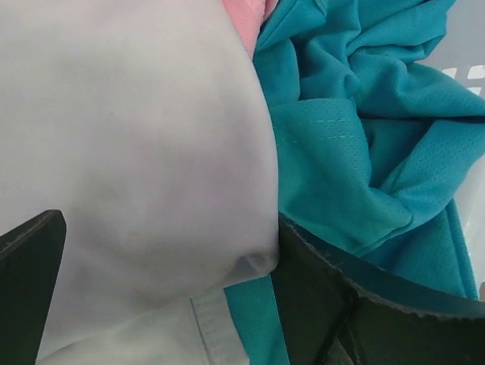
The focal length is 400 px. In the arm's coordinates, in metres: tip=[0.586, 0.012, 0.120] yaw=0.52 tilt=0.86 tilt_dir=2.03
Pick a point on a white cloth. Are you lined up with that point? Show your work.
White cloth: at (51, 58)
Spot straight below the gripper: (163, 218)
Offset right in the image ≈ -0.045 m
Offset up in the image ≈ 0.063 m
Image right, in the arm's axes = (cos(yaw), sin(yaw)) = (cos(0.52), sin(0.52)) = (0.868, 0.497)
Image up, in the arm's axes = (-sin(yaw), cos(yaw)) = (-0.497, 0.868)
Move = offset right · image right + offset up · image up = -0.045 · (0.868, 0.497) + 0.063 · (-0.497, 0.868) = (-0.070, 0.032) m
New position = tip + move = (0.586, 0.012) + (-0.070, 0.032) = (0.516, 0.044) m
Length of the move = √((-0.070)² + 0.032²) = 0.077 m
Lined up (within 0.02 m)? 0.077 ≥ 0.02, so no
